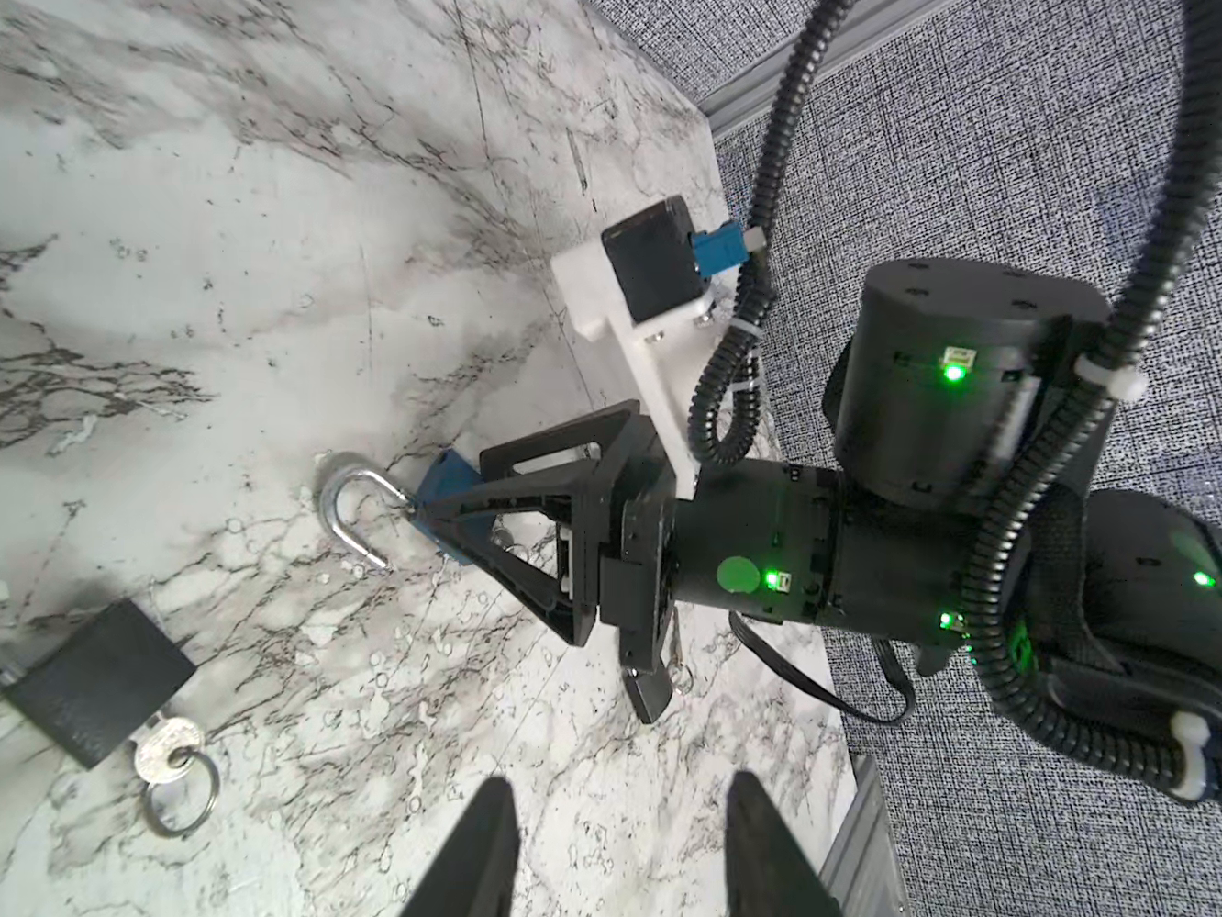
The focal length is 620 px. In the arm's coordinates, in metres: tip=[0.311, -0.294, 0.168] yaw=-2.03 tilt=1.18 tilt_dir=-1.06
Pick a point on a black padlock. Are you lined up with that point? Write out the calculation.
Black padlock: at (96, 684)
Going straight down, the gripper lands at: (172, 784)
Offset right in the image ≈ -0.027 m
Offset up in the image ≈ 0.023 m
Image right, in the arm's axes = (cos(yaw), sin(yaw)) = (cos(-2.03), sin(-2.03)) = (-0.443, -0.896)
Image up, in the arm's axes = (-sin(yaw), cos(yaw)) = (0.896, -0.443)
Move = offset right × image right + offset up × image up = -0.027 × (-0.443, -0.896) + 0.023 × (0.896, -0.443) = (0.033, 0.014) m
Target = tip + move = (0.311, -0.294) + (0.033, 0.014) = (0.344, -0.280) m
Length of the move = √(0.033² + 0.014²) = 0.036 m
Lined up (within 0.02 m)? 0.036 ≥ 0.02, so no
